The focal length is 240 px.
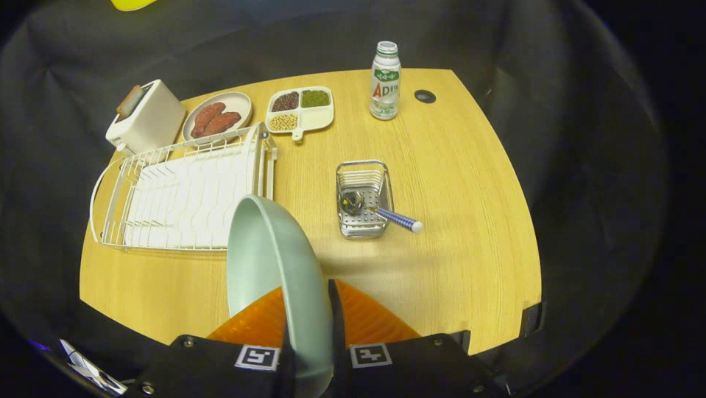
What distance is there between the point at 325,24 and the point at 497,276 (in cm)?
79.8

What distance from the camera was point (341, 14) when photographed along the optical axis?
48.4 cm

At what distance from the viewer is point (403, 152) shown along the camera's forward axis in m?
0.467

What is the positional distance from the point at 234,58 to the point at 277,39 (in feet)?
0.504

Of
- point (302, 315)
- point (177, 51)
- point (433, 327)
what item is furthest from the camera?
point (177, 51)

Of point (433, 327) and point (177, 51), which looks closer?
point (433, 327)

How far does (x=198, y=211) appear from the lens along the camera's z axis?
404mm

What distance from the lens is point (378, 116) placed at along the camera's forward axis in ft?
1.612

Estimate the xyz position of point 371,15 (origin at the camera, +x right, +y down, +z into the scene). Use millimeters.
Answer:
(82, -596, 494)

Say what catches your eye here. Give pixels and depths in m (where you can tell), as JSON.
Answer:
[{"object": "small metal wire basket", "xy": [369, 197]}, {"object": "pale green plate", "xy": [273, 267]}, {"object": "white wire dish rack", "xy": [185, 194]}, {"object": "small bottle", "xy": [386, 79], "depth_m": 0.390}, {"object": "white toaster", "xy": [144, 116], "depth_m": 0.366}]

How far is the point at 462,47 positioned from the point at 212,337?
0.950 m

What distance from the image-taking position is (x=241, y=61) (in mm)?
571

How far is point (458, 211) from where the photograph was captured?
40.2 centimetres

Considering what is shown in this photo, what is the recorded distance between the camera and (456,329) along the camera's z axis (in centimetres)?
29.9

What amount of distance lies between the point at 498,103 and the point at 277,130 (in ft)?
2.584

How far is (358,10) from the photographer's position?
0.476 m

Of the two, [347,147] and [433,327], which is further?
[347,147]

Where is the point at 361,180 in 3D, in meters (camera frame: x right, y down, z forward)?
(0.015, -0.034, 0.386)
